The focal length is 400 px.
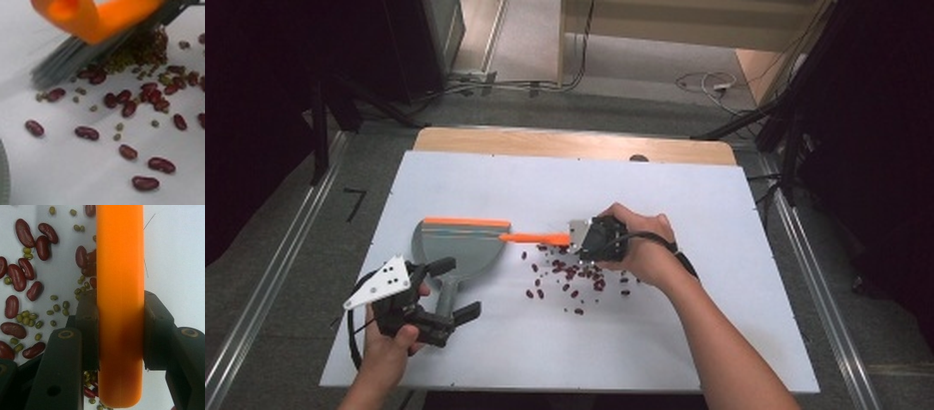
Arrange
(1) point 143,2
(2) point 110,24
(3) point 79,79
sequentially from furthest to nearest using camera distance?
(3) point 79,79, (1) point 143,2, (2) point 110,24

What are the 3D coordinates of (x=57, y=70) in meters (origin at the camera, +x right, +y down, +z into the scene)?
(-0.032, -0.024, 0.298)

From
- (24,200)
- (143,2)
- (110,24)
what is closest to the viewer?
(24,200)

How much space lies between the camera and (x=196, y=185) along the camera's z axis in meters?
0.247

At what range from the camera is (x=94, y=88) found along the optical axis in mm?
312

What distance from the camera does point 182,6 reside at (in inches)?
11.44

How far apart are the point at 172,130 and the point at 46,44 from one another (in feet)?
0.455

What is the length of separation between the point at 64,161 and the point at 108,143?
33 millimetres

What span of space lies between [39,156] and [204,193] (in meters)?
0.103

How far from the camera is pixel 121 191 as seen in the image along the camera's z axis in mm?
237

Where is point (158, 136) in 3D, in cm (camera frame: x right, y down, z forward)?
(3.9, 2.3, 27.7)

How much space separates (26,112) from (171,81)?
123 mm

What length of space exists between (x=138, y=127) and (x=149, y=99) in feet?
0.110

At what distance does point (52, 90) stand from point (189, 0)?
0.121m

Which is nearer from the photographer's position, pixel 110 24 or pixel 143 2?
pixel 110 24

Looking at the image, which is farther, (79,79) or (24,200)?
(79,79)

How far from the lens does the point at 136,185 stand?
0.785 ft

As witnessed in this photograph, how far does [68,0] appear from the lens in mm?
188

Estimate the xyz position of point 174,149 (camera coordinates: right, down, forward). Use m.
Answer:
(0.050, 0.032, 0.270)

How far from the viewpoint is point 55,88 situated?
305 millimetres

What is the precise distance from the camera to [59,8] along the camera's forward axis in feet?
0.616

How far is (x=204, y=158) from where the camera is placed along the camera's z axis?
0.876 ft

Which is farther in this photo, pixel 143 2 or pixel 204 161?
pixel 143 2
